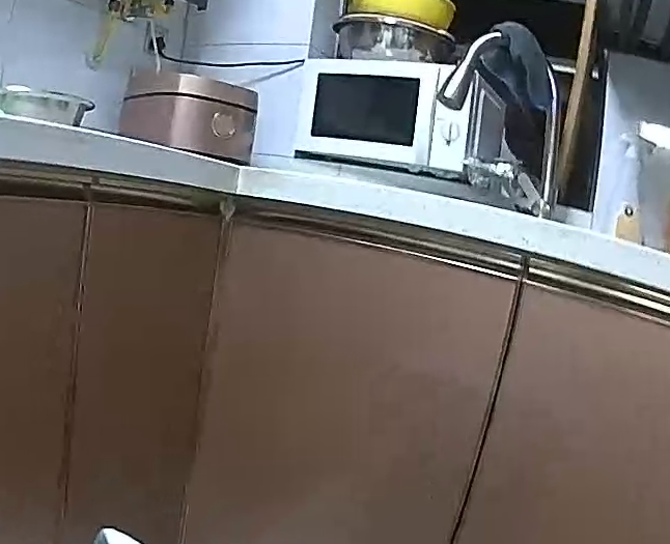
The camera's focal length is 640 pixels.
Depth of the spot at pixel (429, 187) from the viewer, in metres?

1.393

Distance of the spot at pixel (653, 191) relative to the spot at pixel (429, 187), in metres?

0.494

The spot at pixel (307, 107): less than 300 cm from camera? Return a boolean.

True

